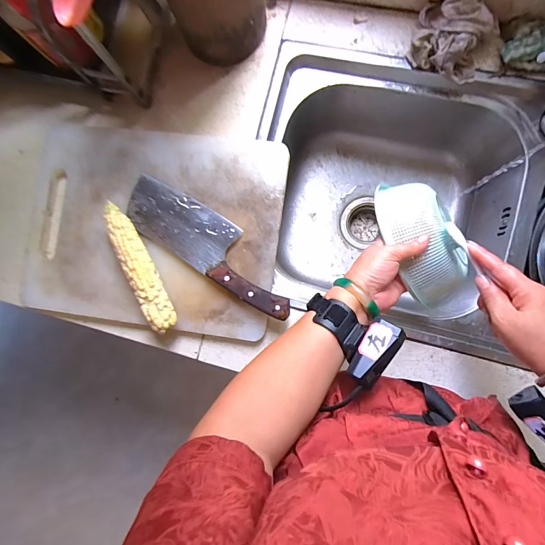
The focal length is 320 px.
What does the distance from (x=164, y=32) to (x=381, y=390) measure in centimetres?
59.9

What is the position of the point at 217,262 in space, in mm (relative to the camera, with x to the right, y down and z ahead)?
(-80, -15, 458)

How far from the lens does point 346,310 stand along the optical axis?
1.110 ft

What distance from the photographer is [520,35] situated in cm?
43.9

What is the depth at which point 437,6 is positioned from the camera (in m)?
0.436

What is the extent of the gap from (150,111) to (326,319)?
43.7 centimetres

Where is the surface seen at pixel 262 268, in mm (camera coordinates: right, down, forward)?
(-14, -6, 465)

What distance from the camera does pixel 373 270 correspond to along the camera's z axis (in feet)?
1.170

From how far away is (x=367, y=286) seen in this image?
0.354 metres

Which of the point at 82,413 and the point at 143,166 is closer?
the point at 143,166

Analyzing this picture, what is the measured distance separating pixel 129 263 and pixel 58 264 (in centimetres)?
14.3

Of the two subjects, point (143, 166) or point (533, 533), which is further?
point (143, 166)

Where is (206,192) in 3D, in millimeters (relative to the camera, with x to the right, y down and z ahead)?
(-98, -120, 476)

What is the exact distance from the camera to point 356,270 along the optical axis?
1.199ft

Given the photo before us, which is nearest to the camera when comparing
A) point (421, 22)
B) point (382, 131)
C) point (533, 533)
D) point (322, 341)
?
point (533, 533)

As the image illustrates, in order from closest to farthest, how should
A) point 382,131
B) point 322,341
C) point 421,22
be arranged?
1. point 322,341
2. point 421,22
3. point 382,131

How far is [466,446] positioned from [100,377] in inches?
56.58

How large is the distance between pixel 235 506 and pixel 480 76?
596mm

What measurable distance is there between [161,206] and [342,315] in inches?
12.46

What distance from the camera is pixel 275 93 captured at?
497 millimetres

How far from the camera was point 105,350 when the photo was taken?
1.357 m

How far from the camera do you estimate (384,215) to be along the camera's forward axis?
0.401m

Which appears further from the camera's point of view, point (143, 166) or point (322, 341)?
point (143, 166)
